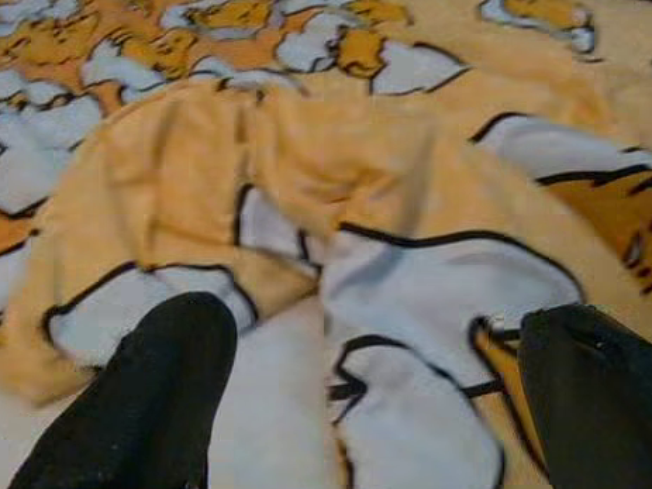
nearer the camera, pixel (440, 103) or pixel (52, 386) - Pixel (52, 386)
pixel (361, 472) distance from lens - 26cm
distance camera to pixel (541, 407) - 10cm
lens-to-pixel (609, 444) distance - 7cm
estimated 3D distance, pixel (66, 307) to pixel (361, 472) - 18cm
